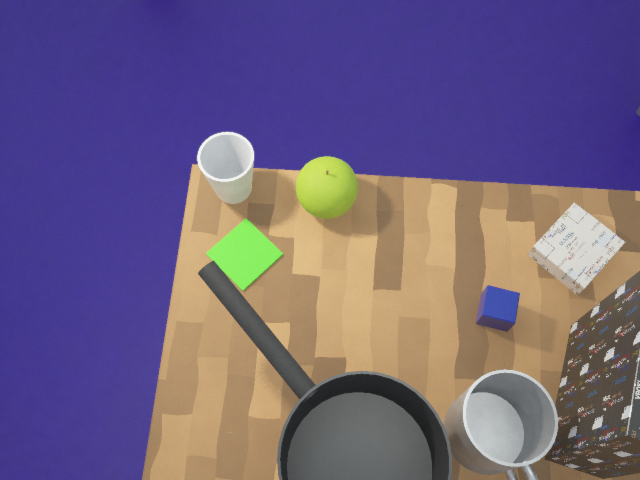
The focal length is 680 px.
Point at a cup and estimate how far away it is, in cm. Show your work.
Location: (228, 164)
Endpoints: (226, 132), (226, 202)
Size in pixels = 202 − 132 = 70 px
Actual size ≈ 8.9 cm
Distance = focal length × actual size ÷ size in pixels = 680 × 8.9 ÷ 70 = 86.5 cm
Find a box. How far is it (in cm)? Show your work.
Location: (576, 248)
Endpoints: (553, 274), (598, 222)
Size in pixels = √((598 − 553)² + (274 − 222)²) = 69 px
Actual size ≈ 8.6 cm
Distance = focal length × actual size ÷ size in pixels = 680 × 8.6 ÷ 69 = 84.8 cm
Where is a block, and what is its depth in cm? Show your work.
Location: (498, 308)
Endpoints: (493, 327), (503, 289)
Size in pixels = √((503 − 493)² + (327 − 289)²) = 39 px
Actual size ≈ 4.6 cm
Distance = focal length × actual size ÷ size in pixels = 680 × 4.6 ÷ 39 = 80.2 cm
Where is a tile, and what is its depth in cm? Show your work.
Location: (244, 254)
Endpoints: (226, 236), (263, 272)
Size in pixels = √((263 − 226)² + (272 − 236)²) = 52 px
Actual size ≈ 6.7 cm
Distance = focal length × actual size ÷ size in pixels = 680 × 6.7 ÷ 52 = 87.6 cm
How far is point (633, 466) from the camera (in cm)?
64.5
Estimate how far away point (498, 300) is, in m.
0.786
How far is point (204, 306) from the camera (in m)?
0.823
